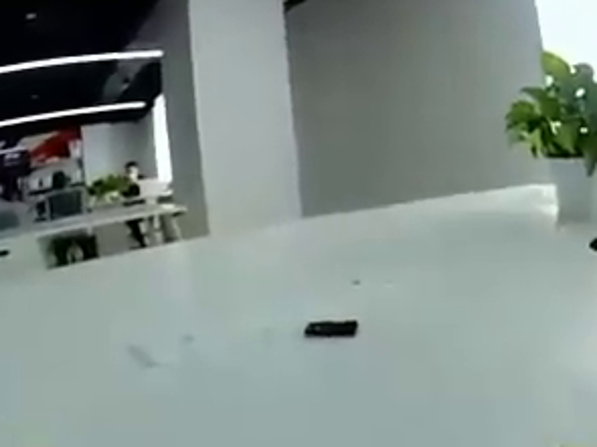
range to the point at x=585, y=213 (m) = 0.756
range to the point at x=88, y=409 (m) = 0.242
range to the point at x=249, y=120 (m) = 2.713
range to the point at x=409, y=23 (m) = 2.725
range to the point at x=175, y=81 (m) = 2.757
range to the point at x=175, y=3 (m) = 2.595
